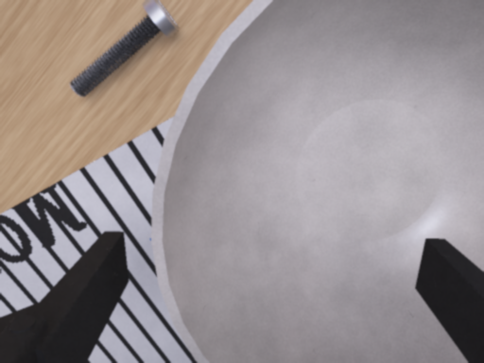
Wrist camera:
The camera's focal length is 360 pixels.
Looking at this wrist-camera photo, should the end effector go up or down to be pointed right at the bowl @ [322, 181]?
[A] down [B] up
[B] up
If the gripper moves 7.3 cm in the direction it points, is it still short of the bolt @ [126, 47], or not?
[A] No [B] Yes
[A] No
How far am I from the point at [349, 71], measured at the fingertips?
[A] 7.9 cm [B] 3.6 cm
[A] 7.9 cm
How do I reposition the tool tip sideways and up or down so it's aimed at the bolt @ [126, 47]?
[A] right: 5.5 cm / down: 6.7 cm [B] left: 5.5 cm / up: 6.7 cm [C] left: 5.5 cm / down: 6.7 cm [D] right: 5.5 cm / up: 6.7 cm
[B] left: 5.5 cm / up: 6.7 cm
